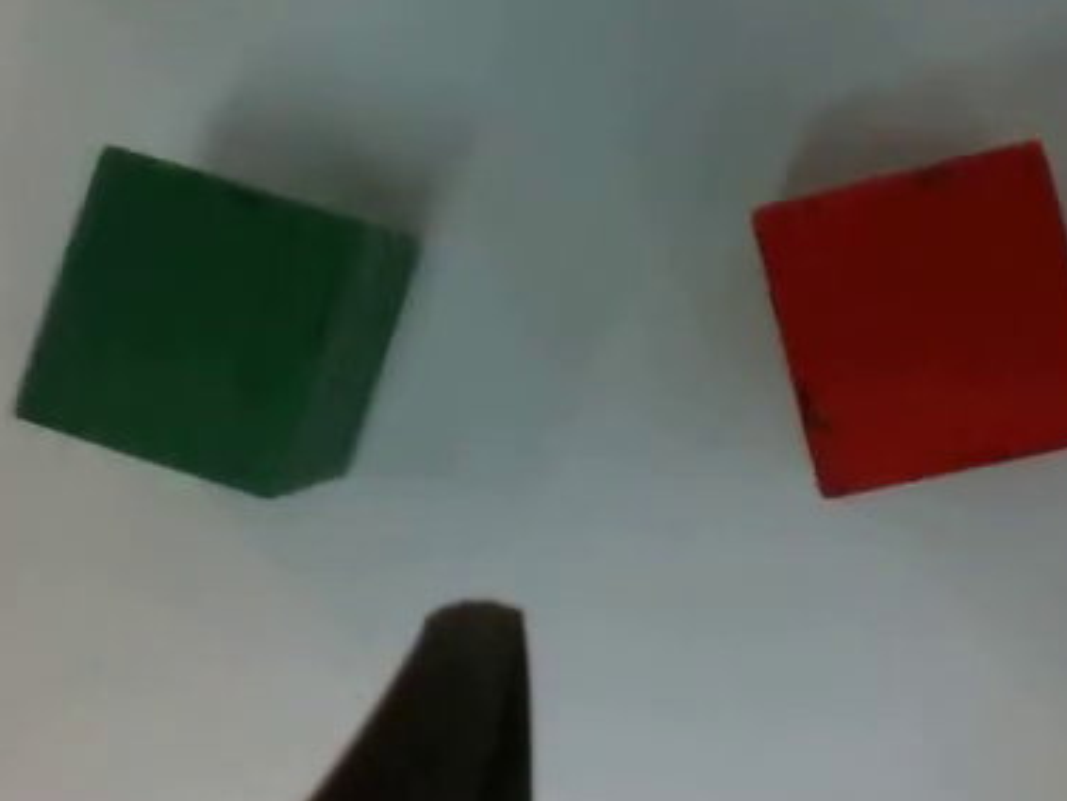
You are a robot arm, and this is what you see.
- What's the actual width across the green cube at (219,315) (mm)? Digits only.
= 61
- How much distance separates the camera from the green cube at (219,315) (mm)? Digits only.
= 293
